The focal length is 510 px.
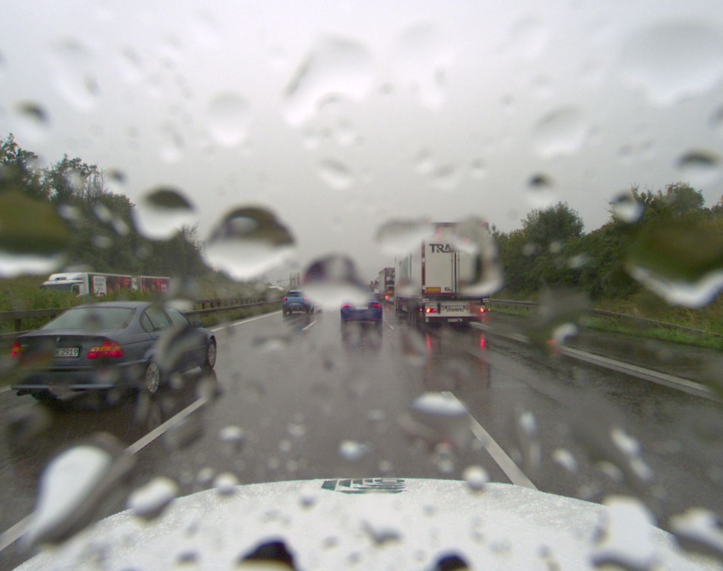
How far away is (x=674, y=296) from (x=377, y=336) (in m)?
12.3

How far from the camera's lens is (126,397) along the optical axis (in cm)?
648

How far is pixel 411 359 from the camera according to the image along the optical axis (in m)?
19.3

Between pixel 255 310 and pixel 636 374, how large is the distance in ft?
85.7

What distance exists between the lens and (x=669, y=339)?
14.6 metres

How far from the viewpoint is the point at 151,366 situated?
7013 millimetres

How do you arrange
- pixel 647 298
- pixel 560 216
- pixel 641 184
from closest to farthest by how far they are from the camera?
pixel 647 298 → pixel 641 184 → pixel 560 216

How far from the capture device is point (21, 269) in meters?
63.9

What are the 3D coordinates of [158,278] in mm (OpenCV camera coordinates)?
(-20068, -609, 49994)

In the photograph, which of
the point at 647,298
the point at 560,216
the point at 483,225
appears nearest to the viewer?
the point at 483,225

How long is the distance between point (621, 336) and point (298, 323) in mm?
19658

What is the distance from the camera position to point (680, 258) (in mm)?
22810

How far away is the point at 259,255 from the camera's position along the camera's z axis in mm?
63674

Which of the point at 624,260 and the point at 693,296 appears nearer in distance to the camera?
the point at 693,296

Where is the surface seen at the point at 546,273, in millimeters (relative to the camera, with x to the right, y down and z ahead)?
(12191, -801, 33683)

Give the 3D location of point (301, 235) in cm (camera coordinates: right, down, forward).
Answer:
(-765, -625, 6447)

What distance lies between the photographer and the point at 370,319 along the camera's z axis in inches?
806

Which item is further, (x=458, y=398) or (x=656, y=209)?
(x=656, y=209)

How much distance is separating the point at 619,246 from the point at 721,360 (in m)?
13.5

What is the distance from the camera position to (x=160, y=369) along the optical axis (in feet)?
23.6

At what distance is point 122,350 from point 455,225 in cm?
1493

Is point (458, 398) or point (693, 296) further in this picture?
point (693, 296)

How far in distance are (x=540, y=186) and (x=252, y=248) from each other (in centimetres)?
4915
